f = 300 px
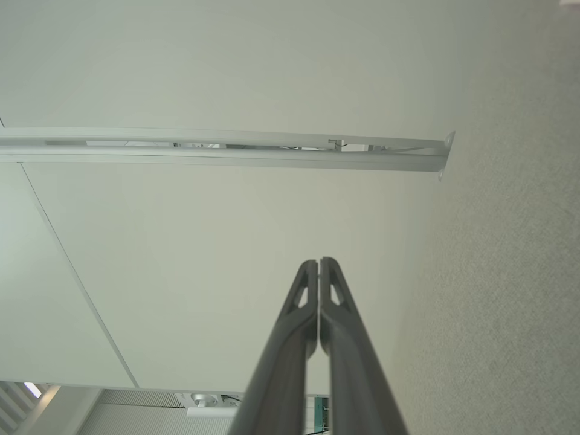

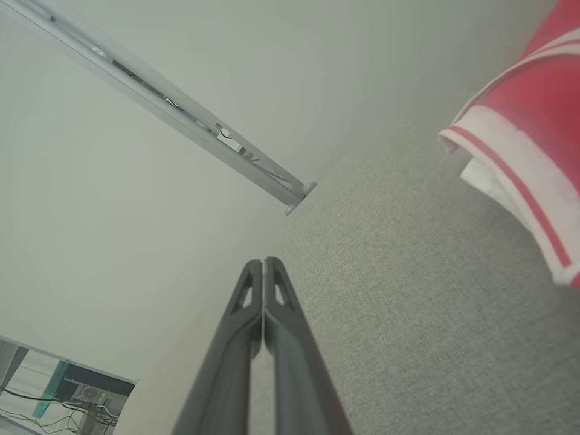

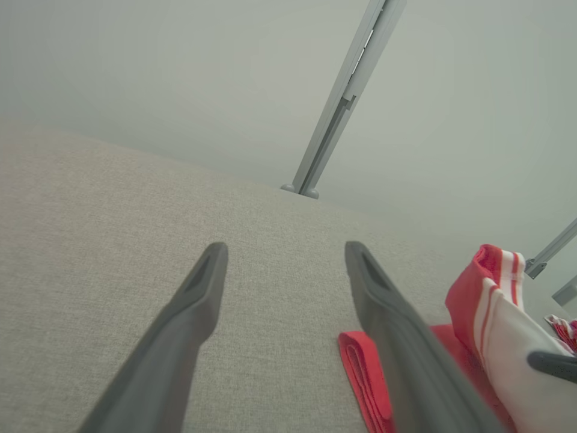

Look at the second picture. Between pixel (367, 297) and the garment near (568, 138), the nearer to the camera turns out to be the garment near (568, 138).
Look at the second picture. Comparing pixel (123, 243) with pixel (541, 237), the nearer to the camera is pixel (541, 237).
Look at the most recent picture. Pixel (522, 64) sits 658mm from the camera.
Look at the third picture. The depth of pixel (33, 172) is 290mm.
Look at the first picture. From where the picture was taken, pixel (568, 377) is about 144mm away.
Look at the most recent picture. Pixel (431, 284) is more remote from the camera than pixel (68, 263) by 161mm.
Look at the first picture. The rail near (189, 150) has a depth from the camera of 632mm.
